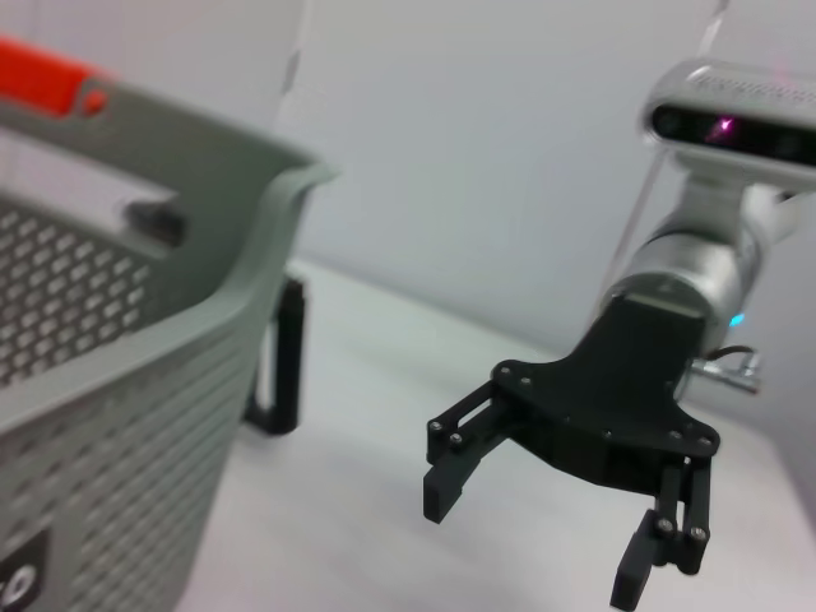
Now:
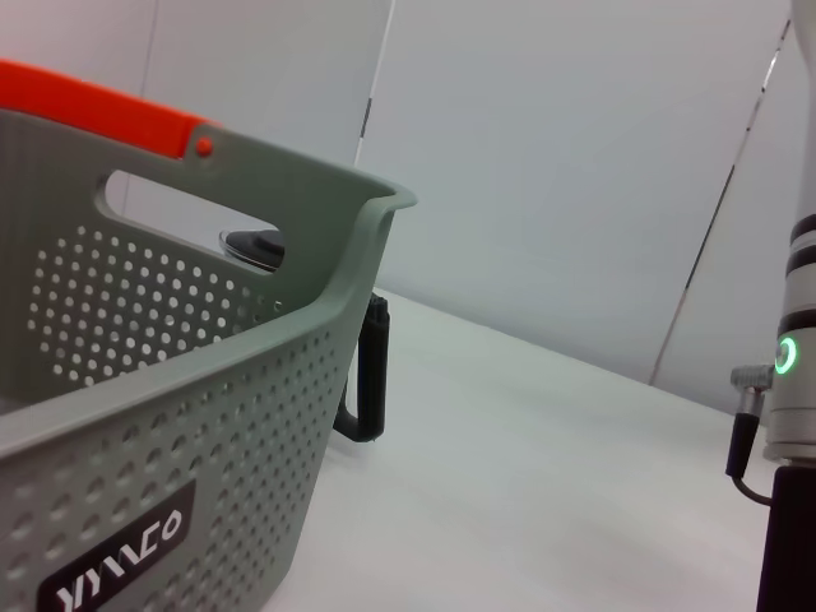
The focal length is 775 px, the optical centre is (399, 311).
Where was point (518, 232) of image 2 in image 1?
[447, 205]
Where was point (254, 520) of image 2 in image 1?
[135, 555]
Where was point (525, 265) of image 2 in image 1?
[455, 240]
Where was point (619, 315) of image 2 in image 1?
[547, 294]
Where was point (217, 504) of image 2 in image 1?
[82, 548]
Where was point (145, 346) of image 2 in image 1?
[21, 337]
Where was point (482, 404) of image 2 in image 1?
[407, 389]
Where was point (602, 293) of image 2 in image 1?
[531, 271]
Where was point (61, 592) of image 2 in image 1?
out of view
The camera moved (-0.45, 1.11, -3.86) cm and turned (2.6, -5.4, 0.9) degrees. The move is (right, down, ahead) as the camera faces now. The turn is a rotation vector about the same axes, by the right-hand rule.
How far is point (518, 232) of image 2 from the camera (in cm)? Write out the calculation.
Same point in image 1: (447, 205)
Lens distortion: small
Without the rotation = (447, 205) rotated by (-2.6, 5.4, -0.9) degrees = (519, 238)
Shift in y = 238 - 232 = 6 px, too small to triangulate
Depth ≈ 83.1 cm
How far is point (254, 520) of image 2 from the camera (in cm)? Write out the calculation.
Same point in image 1: (135, 555)
Lens distortion: small
Without the rotation = (135, 555) rotated by (-2.6, 5.4, -0.9) degrees = (215, 591)
Shift in y = 591 - 520 = 71 px
Pixels from centre = 591 - 311 = 280 px
Depth = (focal length · move down - pixels from centre · move ahead) / shift = (775 · 1.11 - 280 · (-3.86)) / 71 = (860.25 - (-1080.8)) / 71 = 1941.05 / 71 = 27.3 cm
